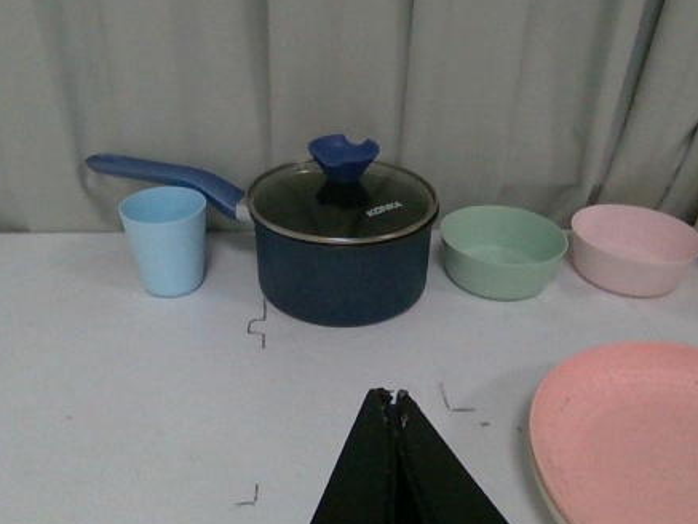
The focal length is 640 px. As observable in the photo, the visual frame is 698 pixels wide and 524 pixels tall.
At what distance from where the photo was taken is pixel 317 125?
62.0cm

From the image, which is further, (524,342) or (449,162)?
(449,162)

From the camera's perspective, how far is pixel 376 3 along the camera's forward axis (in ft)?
1.83

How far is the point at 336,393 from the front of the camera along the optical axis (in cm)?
48.8

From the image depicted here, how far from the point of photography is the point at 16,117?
0.58 metres

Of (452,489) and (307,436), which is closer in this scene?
(452,489)

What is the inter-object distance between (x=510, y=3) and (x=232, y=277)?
0.36 meters

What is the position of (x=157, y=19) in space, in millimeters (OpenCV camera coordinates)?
(-167, -211, 544)

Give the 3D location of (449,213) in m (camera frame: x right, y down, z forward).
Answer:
(0.108, -0.052, 0.694)

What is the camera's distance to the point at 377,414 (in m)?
0.09

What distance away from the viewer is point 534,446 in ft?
1.33

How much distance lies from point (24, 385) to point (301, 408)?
0.717 ft

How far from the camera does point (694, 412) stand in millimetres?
468

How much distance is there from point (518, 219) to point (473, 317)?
13.6 cm

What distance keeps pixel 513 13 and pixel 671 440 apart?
1.215ft

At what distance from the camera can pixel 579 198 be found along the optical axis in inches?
27.10

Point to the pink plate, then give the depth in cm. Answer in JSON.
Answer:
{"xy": [694, 472], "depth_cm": 42.0}

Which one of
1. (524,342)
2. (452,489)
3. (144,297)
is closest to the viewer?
(452,489)
